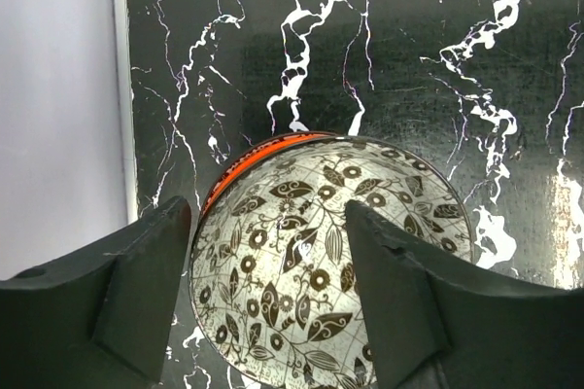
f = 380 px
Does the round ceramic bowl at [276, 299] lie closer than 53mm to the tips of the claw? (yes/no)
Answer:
no
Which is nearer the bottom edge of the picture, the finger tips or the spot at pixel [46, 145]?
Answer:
the finger tips
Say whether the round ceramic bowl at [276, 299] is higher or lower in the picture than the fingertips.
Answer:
lower
